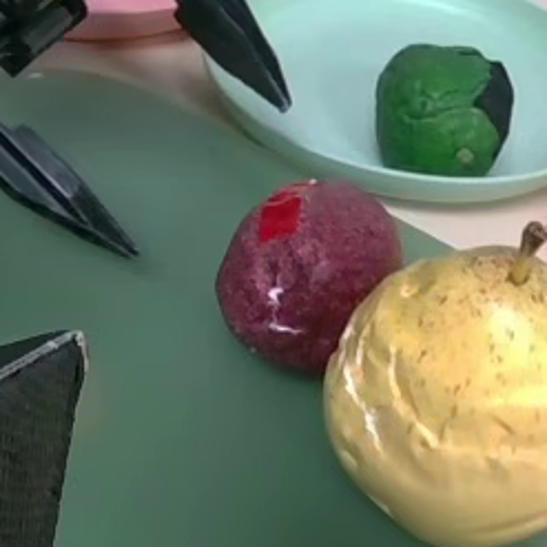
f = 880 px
Q: After a horizontal flip (left swapped with right), which half of the image would the dark green leafy ball be in, left or right?
A: Left
Q: If the camera's near clipping plane were pushed steadily outward, which of the fruit near (468, 397) or the dark green leafy ball would get clipped first?
A: The fruit
Q: If the image were displayed upside down on a monitor, which of the fruit near (468, 397) or the dark green leafy ball would a viewer see further down the screen?
A: The dark green leafy ball
Q: Reading the image line by line, starting at the top like a page of text, which of the dark green leafy ball or the fruit near (468, 397) comes earlier?
A: The dark green leafy ball
Q: If a marble started at the dark green leafy ball and rolled straight toward the right edge of the photo, would it cross the photo's centre line?
A: No
Q: Towing the dark green leafy ball and the fruit near (468, 397) away from the lens together, is the fruit near (468, 397) the trailing one?
A: Yes
